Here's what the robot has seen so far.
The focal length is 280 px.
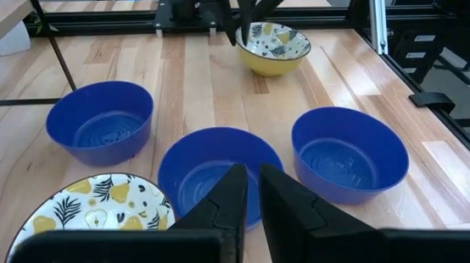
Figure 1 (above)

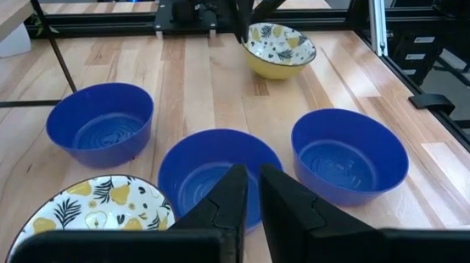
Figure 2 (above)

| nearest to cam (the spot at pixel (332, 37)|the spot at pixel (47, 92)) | The spot at pixel (47, 92) |
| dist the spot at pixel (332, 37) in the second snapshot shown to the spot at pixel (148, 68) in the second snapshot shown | 39.7 centimetres |
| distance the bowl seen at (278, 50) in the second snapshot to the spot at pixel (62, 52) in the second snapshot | 41.6 centimetres |
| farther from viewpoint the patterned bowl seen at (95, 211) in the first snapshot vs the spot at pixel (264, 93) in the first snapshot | The spot at pixel (264, 93) in the first snapshot |
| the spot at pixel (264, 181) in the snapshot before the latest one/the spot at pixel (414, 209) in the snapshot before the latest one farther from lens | The spot at pixel (414, 209) in the snapshot before the latest one |
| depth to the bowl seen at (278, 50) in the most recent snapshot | 50.1 centimetres |
